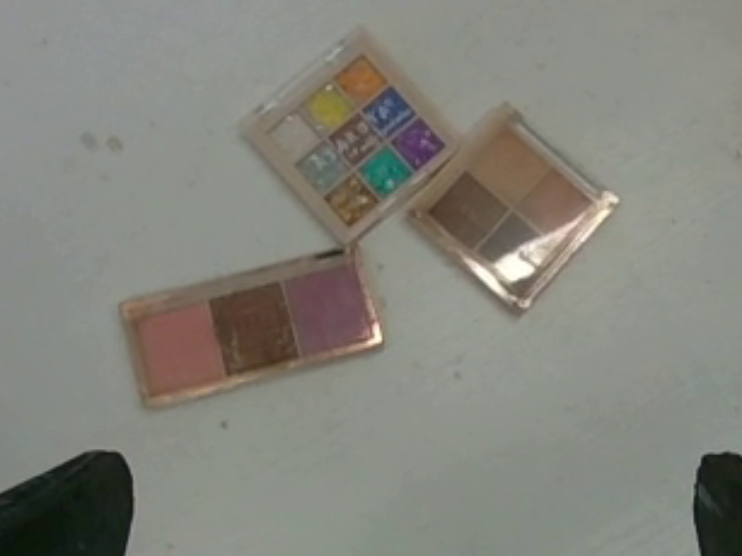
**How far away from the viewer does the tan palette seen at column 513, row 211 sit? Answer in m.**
0.414

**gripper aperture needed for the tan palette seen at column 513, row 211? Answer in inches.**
2.6

